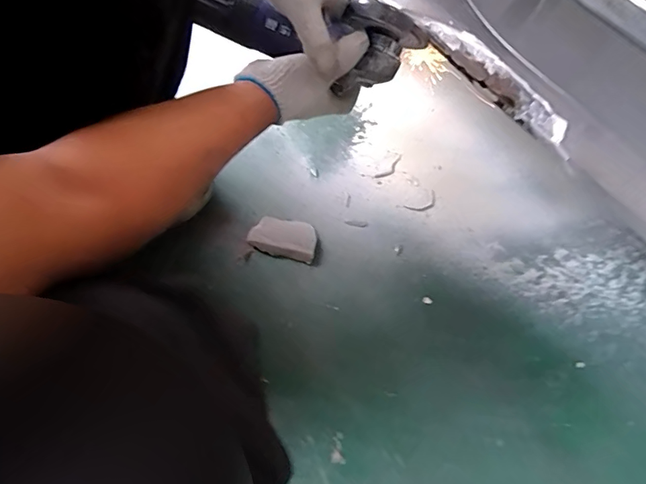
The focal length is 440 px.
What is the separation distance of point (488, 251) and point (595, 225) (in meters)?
0.19

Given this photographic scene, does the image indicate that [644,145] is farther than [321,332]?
No

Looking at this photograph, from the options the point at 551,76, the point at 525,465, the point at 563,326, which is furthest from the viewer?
the point at 563,326

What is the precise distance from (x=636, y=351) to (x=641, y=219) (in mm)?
324

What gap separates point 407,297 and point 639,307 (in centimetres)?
35.0

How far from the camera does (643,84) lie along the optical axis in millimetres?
335

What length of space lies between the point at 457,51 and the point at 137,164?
36.1 cm

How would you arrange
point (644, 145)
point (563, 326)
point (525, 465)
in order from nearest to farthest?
point (644, 145)
point (525, 465)
point (563, 326)

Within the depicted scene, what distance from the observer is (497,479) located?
0.54 metres

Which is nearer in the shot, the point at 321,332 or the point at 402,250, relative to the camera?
the point at 321,332

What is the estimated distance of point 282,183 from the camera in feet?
2.36

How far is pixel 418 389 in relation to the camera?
1.924 ft

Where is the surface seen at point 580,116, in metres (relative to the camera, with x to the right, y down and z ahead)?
(0.241, -0.117, 0.409)

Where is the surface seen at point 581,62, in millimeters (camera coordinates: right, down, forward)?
(220, -154, 372)

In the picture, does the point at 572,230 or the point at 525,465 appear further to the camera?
the point at 572,230

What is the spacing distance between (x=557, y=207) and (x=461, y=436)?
0.41 meters

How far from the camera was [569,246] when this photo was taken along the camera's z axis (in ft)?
2.28

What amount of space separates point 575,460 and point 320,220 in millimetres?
468

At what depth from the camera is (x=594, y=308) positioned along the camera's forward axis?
64.9cm

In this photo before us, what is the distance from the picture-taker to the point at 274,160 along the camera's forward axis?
74.1 centimetres

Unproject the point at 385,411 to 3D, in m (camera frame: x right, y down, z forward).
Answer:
(0.081, 0.221, 0.566)

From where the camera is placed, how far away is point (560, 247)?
69.4 centimetres

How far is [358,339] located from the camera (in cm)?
61.0
